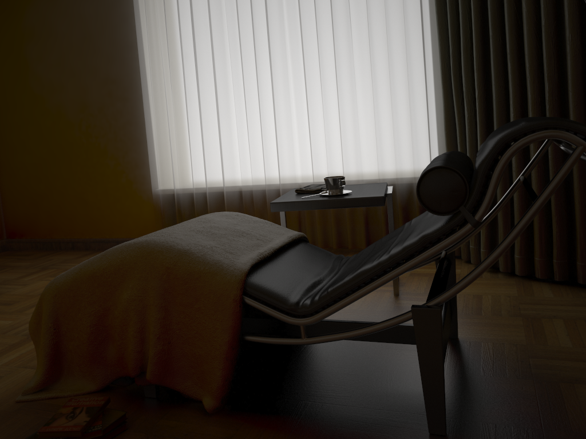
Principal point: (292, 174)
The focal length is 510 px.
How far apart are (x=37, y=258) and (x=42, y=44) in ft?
5.69

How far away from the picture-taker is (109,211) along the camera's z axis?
4.06 m

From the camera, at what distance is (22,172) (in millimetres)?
4354

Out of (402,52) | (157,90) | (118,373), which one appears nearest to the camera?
(118,373)

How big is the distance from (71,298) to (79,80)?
9.07 ft

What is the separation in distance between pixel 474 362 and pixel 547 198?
76cm

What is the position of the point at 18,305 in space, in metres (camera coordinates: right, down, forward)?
(-1.52, 0.73, 2.79)

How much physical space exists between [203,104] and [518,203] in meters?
2.13

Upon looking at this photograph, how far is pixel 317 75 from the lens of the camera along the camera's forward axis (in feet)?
10.7

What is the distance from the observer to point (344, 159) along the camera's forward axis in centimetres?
321

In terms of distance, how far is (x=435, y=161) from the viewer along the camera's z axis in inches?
55.2

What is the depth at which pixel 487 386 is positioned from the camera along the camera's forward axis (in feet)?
5.02

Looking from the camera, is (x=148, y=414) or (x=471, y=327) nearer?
(x=148, y=414)

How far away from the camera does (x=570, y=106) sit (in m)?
2.22

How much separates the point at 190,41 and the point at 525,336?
2785 mm

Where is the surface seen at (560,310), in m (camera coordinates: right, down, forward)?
(1.09, 0.56, 2.07)

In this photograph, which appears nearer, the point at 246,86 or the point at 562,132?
the point at 562,132

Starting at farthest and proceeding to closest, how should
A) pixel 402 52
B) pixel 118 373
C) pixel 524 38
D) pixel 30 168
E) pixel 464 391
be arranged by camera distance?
1. pixel 30 168
2. pixel 402 52
3. pixel 524 38
4. pixel 118 373
5. pixel 464 391

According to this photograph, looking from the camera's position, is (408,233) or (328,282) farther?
(328,282)

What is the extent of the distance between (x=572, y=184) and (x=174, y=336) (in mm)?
1879

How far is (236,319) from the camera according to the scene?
148 centimetres

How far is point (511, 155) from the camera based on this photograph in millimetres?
1203

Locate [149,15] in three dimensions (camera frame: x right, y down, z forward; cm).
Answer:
(-103, -115, 364)
